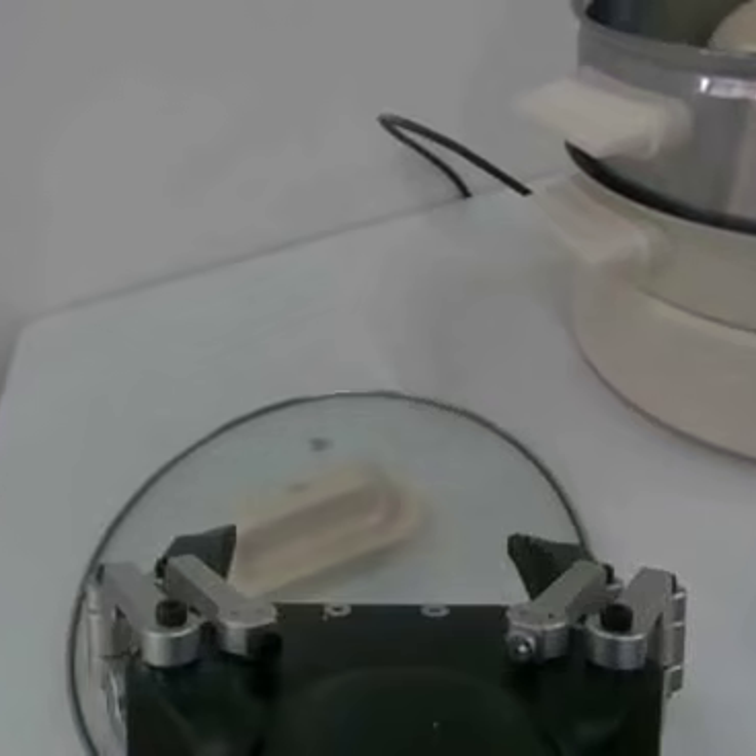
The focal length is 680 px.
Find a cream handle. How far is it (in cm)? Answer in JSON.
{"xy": [325, 518], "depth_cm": 34.7}
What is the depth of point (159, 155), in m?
0.591
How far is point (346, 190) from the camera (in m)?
0.652
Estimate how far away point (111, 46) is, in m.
0.536
